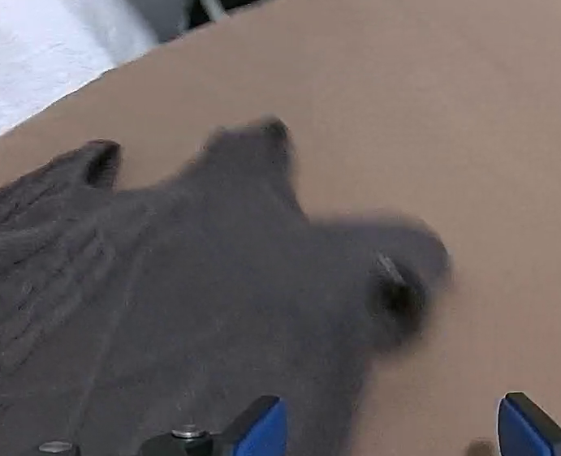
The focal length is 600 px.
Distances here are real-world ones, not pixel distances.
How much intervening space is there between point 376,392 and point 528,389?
5.1 cm

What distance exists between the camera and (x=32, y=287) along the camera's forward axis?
316mm

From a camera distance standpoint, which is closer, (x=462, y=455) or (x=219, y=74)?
(x=462, y=455)

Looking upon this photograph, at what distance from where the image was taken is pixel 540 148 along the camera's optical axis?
0.834ft

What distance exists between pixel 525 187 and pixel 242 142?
15.2cm

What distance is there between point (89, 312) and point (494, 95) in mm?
235

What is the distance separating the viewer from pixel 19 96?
722 mm

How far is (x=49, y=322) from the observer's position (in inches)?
11.49

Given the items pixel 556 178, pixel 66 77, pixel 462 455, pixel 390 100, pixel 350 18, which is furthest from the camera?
pixel 66 77

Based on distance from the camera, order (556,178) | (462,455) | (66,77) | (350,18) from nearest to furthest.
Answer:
(462,455) → (556,178) → (350,18) → (66,77)

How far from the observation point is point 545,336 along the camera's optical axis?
0.184m

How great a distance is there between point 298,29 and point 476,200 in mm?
272

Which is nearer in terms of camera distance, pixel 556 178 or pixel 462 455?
pixel 462 455

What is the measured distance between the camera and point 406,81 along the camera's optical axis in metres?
0.339

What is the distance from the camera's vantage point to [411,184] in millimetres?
269

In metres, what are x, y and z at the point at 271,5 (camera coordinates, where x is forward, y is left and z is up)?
(0.534, 0.014, 0.208)

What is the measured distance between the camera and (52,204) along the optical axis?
1.204 feet

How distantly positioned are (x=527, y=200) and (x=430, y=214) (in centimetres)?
4.2

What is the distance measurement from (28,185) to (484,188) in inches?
12.41

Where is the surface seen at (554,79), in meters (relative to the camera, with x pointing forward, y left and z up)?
(0.291, -0.144, 0.084)

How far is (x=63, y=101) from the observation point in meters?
0.587

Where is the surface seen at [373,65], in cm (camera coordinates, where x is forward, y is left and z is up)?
(37.1, -5.7, 10.5)

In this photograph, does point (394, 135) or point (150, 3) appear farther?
point (150, 3)
